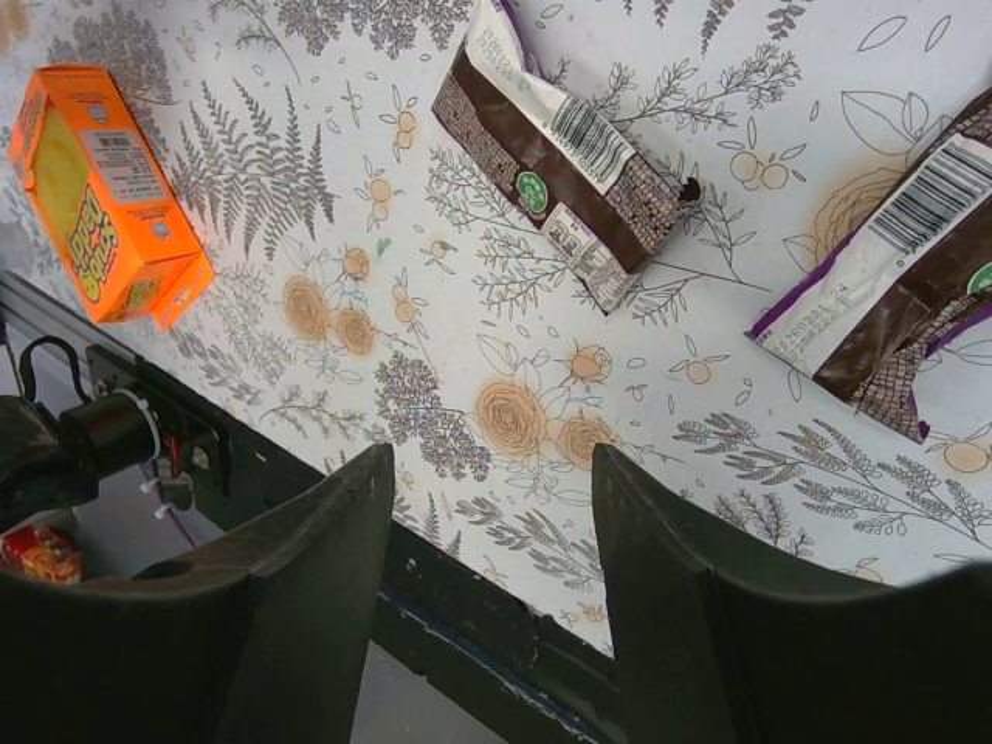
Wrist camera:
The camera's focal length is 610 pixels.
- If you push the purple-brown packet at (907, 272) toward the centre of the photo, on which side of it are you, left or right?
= right
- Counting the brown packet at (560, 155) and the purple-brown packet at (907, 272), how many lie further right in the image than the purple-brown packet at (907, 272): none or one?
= none
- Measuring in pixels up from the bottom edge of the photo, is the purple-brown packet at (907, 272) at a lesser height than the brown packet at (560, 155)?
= yes
